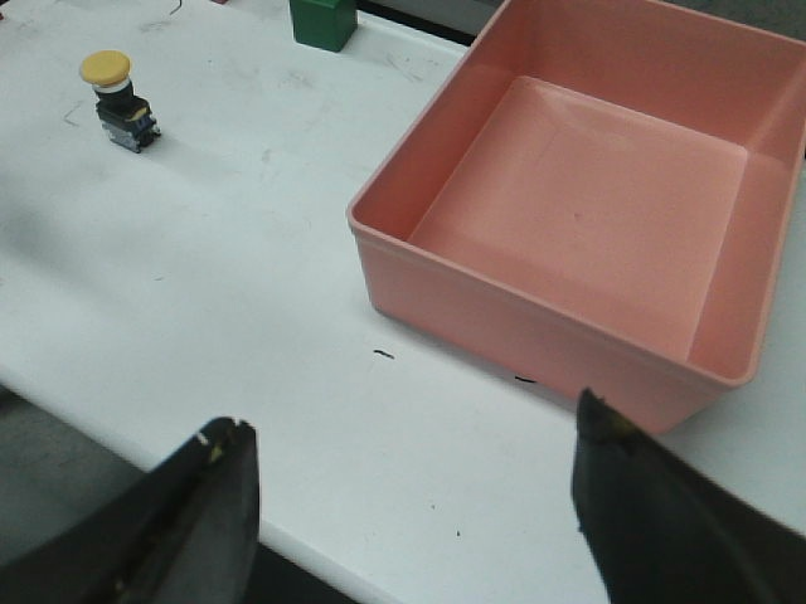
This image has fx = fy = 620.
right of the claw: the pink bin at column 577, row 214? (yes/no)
yes
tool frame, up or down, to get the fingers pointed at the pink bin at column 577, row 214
down
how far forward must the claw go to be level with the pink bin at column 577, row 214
about 0.393 m
